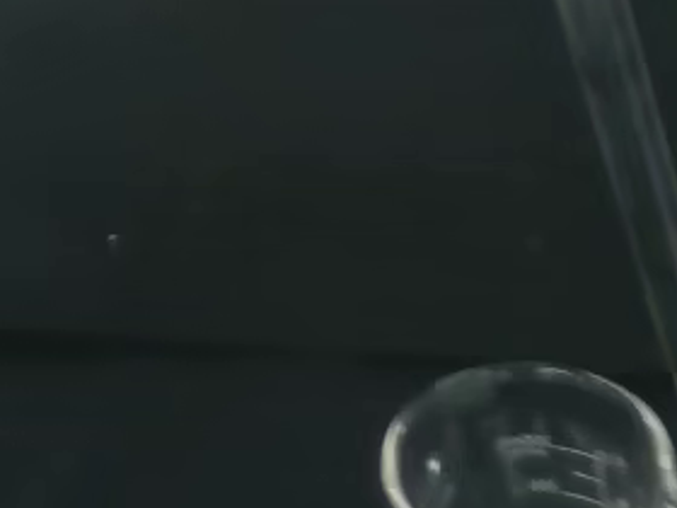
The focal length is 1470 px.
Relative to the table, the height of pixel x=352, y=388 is zero centimetres.
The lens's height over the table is thirty-six centimetres.
